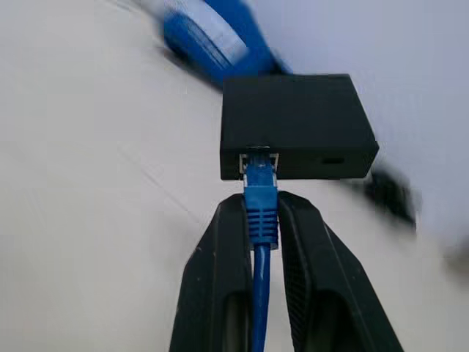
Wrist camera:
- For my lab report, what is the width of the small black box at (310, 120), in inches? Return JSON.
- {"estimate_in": 2.1}
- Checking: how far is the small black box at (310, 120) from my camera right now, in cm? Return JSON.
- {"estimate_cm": 10.6}
